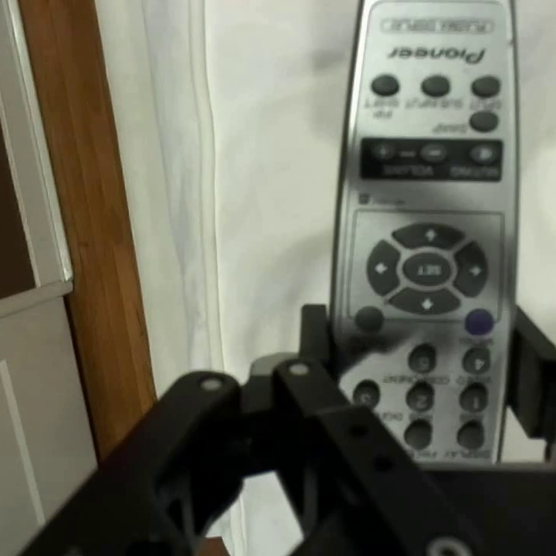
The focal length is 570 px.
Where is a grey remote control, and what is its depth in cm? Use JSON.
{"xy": [427, 199], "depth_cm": 14.6}
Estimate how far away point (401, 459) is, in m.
0.089
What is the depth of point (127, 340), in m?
1.719
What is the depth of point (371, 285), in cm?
15.0
